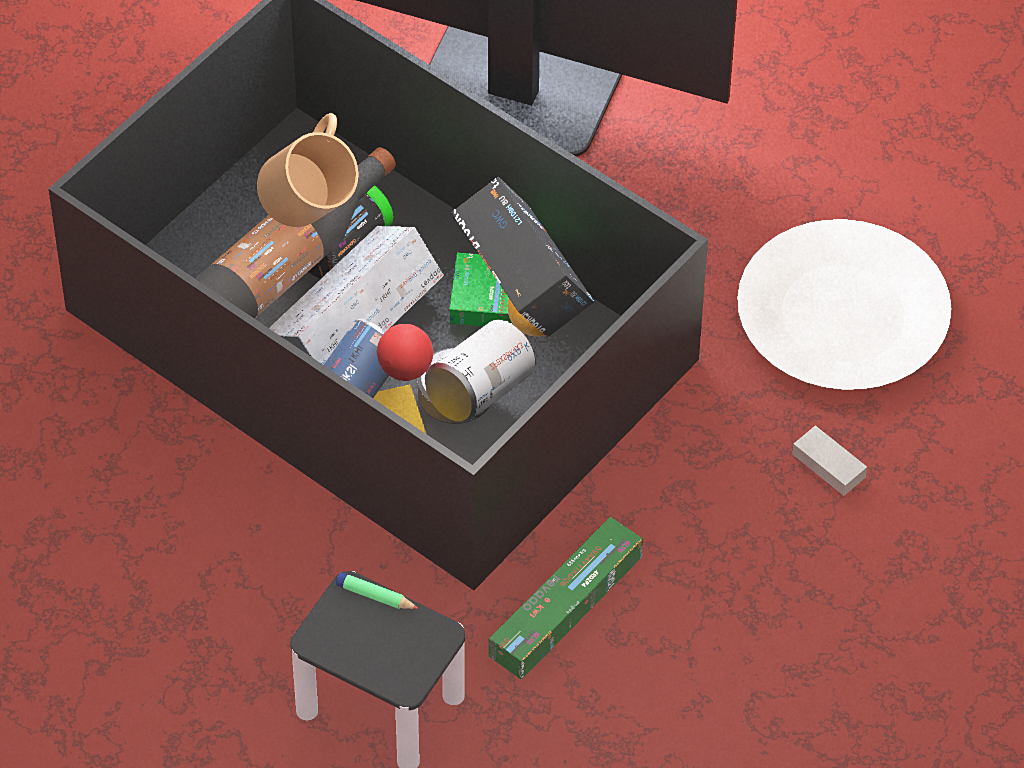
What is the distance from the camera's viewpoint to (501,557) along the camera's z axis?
166.48 inches

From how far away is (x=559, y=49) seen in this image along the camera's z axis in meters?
4.547

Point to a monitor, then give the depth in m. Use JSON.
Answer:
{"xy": [577, 54], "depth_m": 4.543}

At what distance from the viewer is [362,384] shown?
4263mm

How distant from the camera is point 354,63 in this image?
4.453 meters

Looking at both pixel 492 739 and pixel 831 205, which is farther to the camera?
pixel 831 205

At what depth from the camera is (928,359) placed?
437.3 centimetres

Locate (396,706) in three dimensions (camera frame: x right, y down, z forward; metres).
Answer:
(-0.118, 0.329, 3.984)

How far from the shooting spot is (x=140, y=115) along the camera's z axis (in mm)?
4318

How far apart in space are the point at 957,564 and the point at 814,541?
0.157 m

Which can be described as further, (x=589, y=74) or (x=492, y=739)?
(x=589, y=74)

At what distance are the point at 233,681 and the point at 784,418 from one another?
692 millimetres

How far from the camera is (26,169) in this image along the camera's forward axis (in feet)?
14.945

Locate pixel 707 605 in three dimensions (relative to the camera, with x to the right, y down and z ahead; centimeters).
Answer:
(21.1, 23.9, 420.6)

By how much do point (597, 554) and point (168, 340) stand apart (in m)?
0.536

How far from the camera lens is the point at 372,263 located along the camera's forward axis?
435.5 centimetres

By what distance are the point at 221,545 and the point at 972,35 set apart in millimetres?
1141
